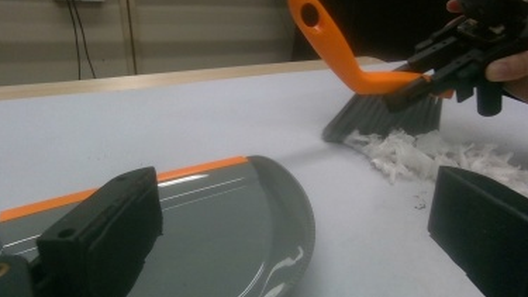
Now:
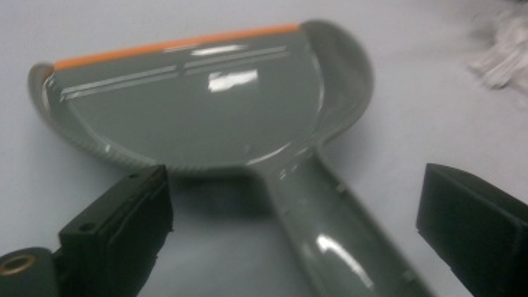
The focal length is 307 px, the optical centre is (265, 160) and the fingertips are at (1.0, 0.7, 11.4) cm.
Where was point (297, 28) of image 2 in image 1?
[245, 160]
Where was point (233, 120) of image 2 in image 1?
[198, 263]
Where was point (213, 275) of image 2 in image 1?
out of view
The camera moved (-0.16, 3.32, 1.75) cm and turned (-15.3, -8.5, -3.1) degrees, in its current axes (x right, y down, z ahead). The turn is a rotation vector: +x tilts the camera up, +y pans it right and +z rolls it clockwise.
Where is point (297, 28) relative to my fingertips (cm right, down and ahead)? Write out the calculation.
Same point in image 1: (245, 160)
Lens distortion: small
With the camera's turn undone = (245, 160) rotated by (15.3, 8.5, 3.1) degrees = (293, 76)
Parallax in y = 76 - 28 = 48 px
Pixels from centre = 76 - 160 = -84 px
Depth = (focal length * move down - pixels from centre * move ahead) / parallax = (307 * 3.32 - (-84) * 1.75) / 48 = (1019.24 - (-147)) / 48 = 1166.24 / 48 = 24.3 cm
Right of the camera = (x - centre x) * depth / focal length = (297 - 265) * 24.3 / 307 = 2.5 cm
Down from the camera = (y - centre y) * depth / focal length = (28 - 160) * 24.3 / 307 = -10.4 cm
Offset = (right, down, depth) - fingertips = (2.5, -10.4, 24.3) - (1.0, 0.7, 11.4) = (1.5, -11.1, 12.9) cm
If I closed now, would that point be between the fingertips? no
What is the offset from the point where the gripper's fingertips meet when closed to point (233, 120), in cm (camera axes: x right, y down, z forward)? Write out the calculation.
Same point in image 1: (198, 263)
Lens distortion: small
With the camera's turn undone = (198, 263) rotated by (15.3, 8.5, 3.1) degrees = (244, 174)
Parallax in y = 174 - 120 = 54 px
Pixels from centre = 174 - 160 = 14 px
Depth = (focal length * move down - pixels from centre * move ahead) / parallax = (307 * 3.32 - 14 * 1.75) / 54 = (1019.24 - 24.5) / 54 = 994.74 / 54 = 18.4 cm
Right of the camera = (x - centre x) * depth / focal length = (233 - 265) * 18.4 / 307 = -1.9 cm
Down from the camera = (y - centre y) * depth / focal length = (120 - 160) * 18.4 / 307 = -2.4 cm
Offset = (right, down, depth) - fingertips = (-1.9, -2.4, 18.4) - (1.0, 0.7, 11.4) = (-2.9, -3.1, 7.0) cm
If I closed now, would that point be between the fingertips? no
